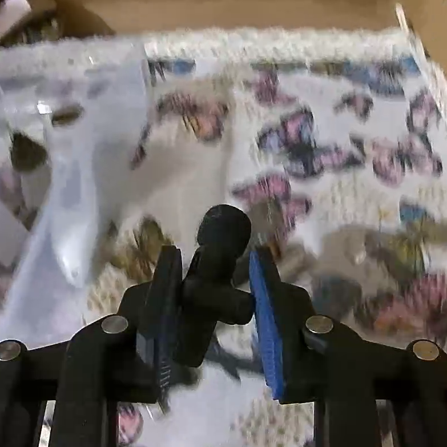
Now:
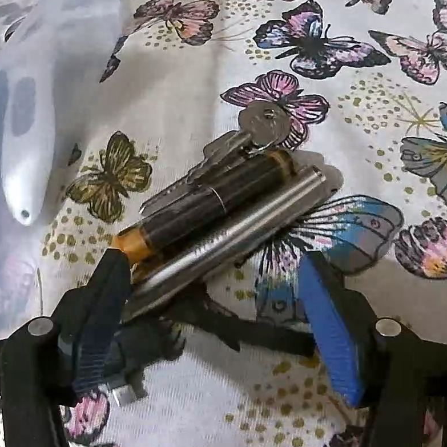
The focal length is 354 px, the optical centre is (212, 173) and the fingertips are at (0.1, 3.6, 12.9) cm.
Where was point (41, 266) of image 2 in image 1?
[87, 317]
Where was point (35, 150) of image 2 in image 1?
[82, 222]
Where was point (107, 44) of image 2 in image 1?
[135, 135]
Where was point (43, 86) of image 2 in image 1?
[86, 170]
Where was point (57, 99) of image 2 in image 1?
[98, 181]
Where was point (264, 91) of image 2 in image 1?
[262, 191]
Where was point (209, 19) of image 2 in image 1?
[220, 119]
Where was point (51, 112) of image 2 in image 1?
[93, 192]
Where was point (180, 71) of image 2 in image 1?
[195, 165]
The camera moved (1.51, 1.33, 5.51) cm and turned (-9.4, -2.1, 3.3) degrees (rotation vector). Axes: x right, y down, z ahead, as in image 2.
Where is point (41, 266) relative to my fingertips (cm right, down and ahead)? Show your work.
In image 1: (87, 317)
Lens distortion: large, but it mostly cancels out here
With the camera's turn undone = (87, 317) rotated by (9.4, 2.1, -3.3) degrees = (114, 258)
Parallax in x = 114 - 41 = 73 px
Pixels from centre = 114 - 212 = -98 px
Depth = (focal length * move right - pixels from centre * move ahead) / parallax = (354 * 1.51 - (-98) * 5.51) / 73 = (534.54 - (-539.98)) / 73 = 1074.52 / 73 = 14.7 cm
Right of the camera ~ -7.9 cm
Down from the camera ~ 4.4 cm
Offset = (right, down, depth) - fingertips = (-7.9, 4.4, 14.7) - (0.1, 3.6, 12.9) = (-8.0, 0.8, 1.8) cm
Between the fingers? no
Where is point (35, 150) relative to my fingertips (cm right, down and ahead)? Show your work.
In image 1: (82, 222)
Lens distortion: too large to triangulate
Depth ~ 15.7 cm
Right of the camera ~ -8.6 cm
Down from the camera ~ -1.1 cm
Offset = (right, down, depth) - fingertips = (-8.6, -1.1, 15.7) - (0.1, 3.6, 12.9) = (-8.7, -4.7, 2.8) cm
Between the fingers? no
